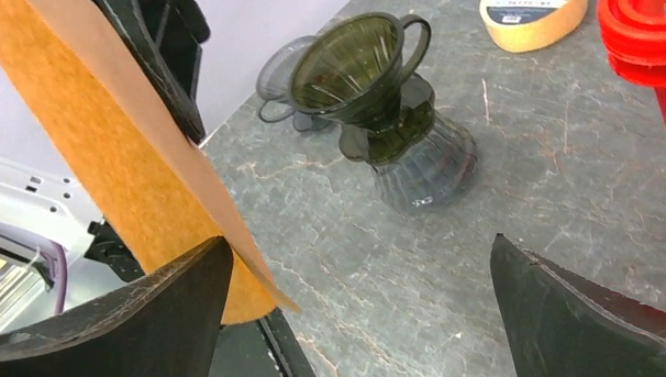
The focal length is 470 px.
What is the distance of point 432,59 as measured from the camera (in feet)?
1.909

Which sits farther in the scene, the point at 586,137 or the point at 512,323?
the point at 586,137

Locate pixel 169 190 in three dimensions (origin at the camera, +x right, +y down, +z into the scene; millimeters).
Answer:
(-49, 1, 147)

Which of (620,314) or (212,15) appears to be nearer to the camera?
(620,314)

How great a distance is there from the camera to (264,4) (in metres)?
0.781

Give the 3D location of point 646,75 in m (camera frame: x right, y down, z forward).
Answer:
(0.112, -0.041, 0.161)

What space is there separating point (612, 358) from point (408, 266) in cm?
37.6

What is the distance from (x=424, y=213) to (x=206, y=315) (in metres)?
0.360

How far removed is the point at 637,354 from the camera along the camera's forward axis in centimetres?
6.6

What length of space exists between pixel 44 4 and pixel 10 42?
13 millimetres

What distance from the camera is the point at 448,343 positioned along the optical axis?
1.257 feet

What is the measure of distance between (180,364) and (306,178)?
48.9 centimetres

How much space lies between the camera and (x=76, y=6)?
0.141 metres

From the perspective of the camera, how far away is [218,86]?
813 mm

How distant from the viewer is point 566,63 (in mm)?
465

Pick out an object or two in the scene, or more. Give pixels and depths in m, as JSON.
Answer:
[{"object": "coffee filter", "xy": [111, 146], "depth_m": 0.142}, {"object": "dripper", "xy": [358, 64], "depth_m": 0.407}]

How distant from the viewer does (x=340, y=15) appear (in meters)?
0.768

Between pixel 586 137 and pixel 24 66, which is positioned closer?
pixel 24 66
